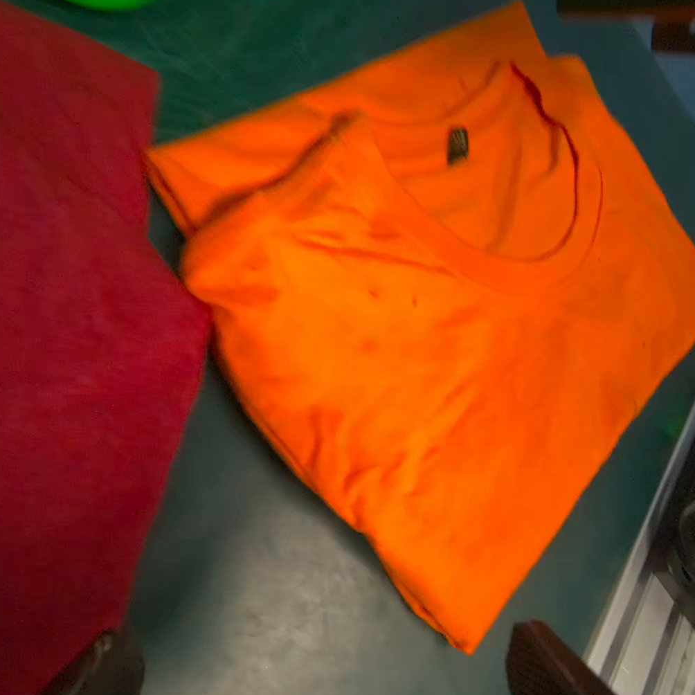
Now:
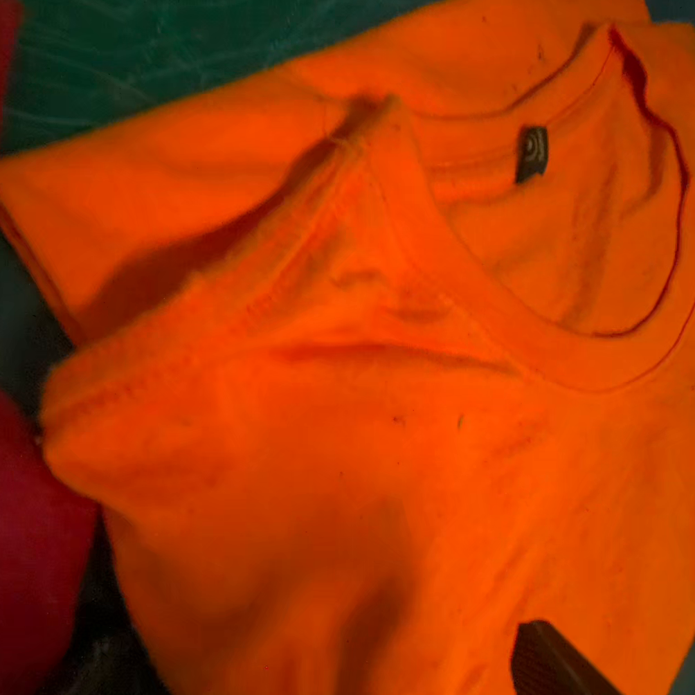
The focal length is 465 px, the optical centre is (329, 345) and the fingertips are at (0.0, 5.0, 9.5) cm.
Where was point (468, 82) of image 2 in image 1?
[411, 102]
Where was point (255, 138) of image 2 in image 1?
[280, 137]
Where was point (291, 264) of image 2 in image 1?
[306, 197]
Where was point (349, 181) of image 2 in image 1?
[335, 155]
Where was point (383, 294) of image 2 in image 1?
[360, 223]
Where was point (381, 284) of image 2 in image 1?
[358, 217]
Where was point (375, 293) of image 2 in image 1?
[355, 221]
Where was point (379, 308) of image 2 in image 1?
[358, 230]
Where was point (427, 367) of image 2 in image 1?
[390, 265]
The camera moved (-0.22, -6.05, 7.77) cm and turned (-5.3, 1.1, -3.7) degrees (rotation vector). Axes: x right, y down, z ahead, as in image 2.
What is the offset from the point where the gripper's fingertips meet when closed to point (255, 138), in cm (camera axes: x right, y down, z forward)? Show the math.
Same point in image 1: (280, 137)
Lens distortion: small, but non-square pixels can throw off triangulation
Depth ≈ 11.1 cm
Right of the camera ≈ -1.8 cm
Down from the camera ≈ -4.6 cm
From the fingertips = (right, down, depth) - fingertips = (-1.8, -4.6, 11.1) - (0.0, 5.0, 9.5) = (-1.8, -9.6, 1.6) cm
Would the fingertips close on that exact spot? no
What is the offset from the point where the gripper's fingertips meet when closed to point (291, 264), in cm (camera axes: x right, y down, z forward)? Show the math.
Same point in image 1: (306, 197)
Lens distortion: small, but non-square pixels can throw off triangulation
Depth ≈ 9.8 cm
Right of the camera = (x - centre x) · depth / focal length = (291 - 329) · 9.8 / 465 = -0.8 cm
Down from the camera = (y - centre y) · depth / focal length = (264 - 345) · 9.8 / 465 = -1.7 cm
From the fingertips = (right, down, depth) - fingertips = (-0.8, -1.7, 9.8) - (0.0, 5.0, 9.5) = (-0.8, -6.7, 0.3) cm
Would the fingertips close on that exact spot? no
